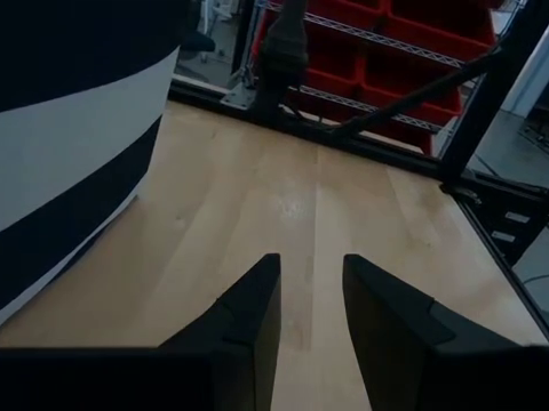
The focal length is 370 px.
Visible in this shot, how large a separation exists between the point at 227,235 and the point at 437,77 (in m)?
1.853

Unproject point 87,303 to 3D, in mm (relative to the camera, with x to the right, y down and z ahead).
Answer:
(-129, 68, 255)

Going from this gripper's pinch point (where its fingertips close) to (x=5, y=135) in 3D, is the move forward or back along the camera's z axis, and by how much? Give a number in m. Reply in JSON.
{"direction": "forward", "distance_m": 0.030}

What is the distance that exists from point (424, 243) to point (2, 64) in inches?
17.51

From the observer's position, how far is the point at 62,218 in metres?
0.223

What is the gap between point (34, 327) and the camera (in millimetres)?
229

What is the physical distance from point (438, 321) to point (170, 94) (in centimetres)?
68.7

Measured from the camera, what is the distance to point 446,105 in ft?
6.258

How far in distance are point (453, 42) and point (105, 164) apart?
6.266 ft

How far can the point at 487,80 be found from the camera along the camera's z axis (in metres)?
0.588

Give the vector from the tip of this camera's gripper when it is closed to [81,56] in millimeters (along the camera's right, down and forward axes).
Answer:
(-96, -86, 54)

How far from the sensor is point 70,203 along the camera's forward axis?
8.81 inches

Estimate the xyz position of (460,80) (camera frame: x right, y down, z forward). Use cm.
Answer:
(30.5, -20.5, 60.1)

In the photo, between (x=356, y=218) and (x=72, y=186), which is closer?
(x=72, y=186)

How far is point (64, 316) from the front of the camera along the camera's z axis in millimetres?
241

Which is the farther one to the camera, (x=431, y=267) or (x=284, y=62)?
(x=284, y=62)

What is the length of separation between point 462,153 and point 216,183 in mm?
454

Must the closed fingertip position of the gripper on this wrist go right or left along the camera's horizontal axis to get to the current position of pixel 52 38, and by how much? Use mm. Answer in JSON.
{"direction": "left", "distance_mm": 96}

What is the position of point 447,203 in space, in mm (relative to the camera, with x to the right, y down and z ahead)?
(278, -3, 588)

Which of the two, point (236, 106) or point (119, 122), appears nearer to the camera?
point (119, 122)

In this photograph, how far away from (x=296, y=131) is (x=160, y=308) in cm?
45.2

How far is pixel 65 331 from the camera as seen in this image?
0.233 m

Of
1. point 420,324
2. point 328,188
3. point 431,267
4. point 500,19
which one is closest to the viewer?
point 420,324

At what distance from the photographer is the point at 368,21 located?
1776mm

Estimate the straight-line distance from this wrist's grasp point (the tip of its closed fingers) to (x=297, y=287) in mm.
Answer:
226

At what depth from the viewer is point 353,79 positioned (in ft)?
6.102

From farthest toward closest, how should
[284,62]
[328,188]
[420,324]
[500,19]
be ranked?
[500,19]
[284,62]
[328,188]
[420,324]
